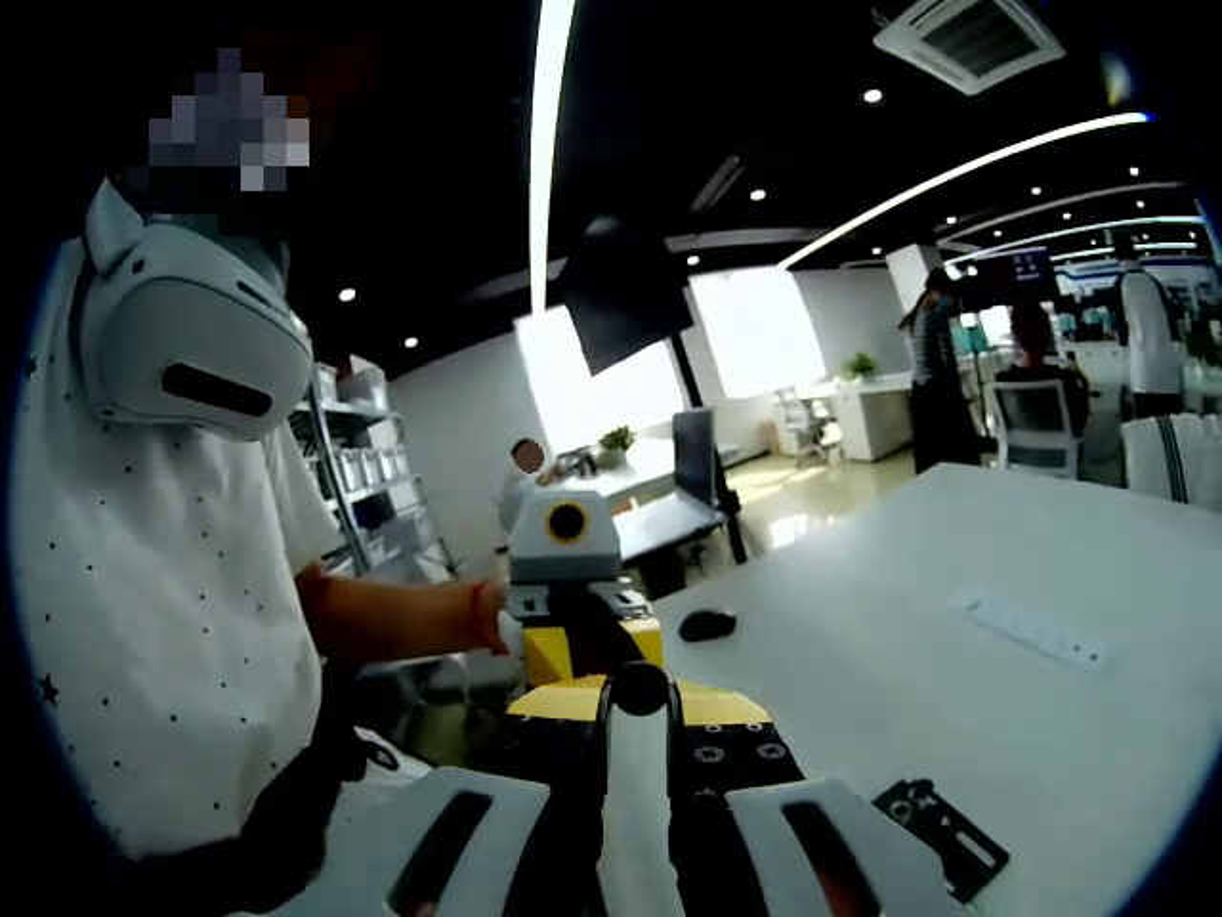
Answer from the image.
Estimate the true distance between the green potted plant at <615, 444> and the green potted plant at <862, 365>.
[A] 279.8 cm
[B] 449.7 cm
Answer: A
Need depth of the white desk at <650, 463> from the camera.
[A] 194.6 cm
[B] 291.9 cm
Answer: B
